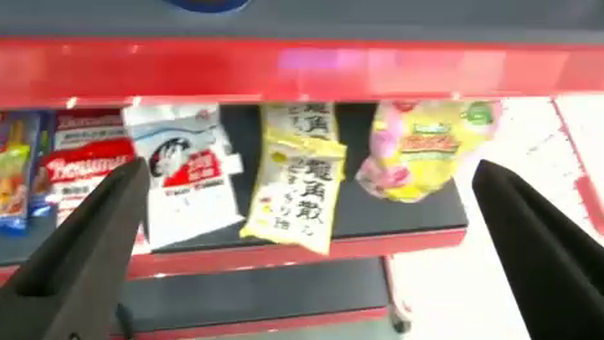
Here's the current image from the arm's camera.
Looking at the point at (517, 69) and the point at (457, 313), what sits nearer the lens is the point at (517, 69).
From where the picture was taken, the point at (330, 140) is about 70.6 centimetres away.
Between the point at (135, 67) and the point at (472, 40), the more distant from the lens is the point at (472, 40).
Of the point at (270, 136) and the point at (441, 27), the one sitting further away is the point at (270, 136).
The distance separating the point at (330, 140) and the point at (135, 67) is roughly 48.2 centimetres.
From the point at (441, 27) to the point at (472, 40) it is 2.4 centimetres.
